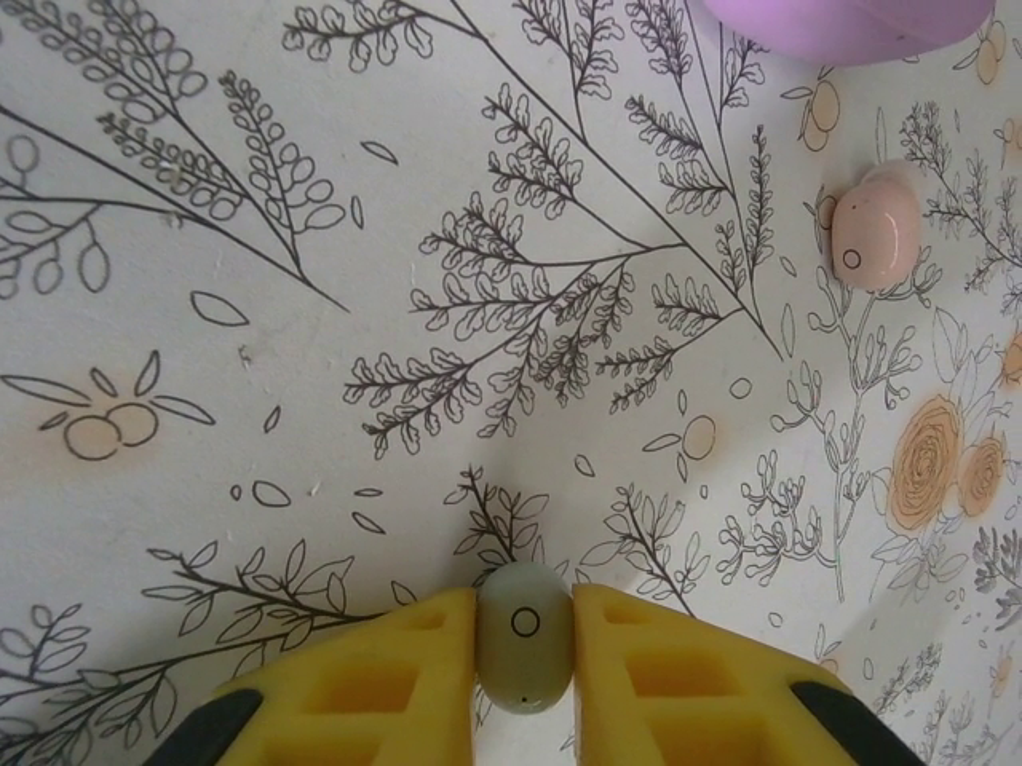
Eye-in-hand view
If you scatter-plot the objects' pixel coordinates on matplotlib's default y-up axes without inverting them, which of the pink earbud @ x=874, y=229 or the pale green earbud @ x=522, y=637 is plotted higher?
the pale green earbud

After rotating the frame by 180°, which direction from the pink earbud @ x=874, y=229, right or left, would you look to find the pale green earbud @ x=522, y=637?
right

Cutting a strip off one side of this photo to lose the pink earbud @ x=874, y=229 but keep the pale green earbud @ x=522, y=637, which side should I cut, right or left?
right

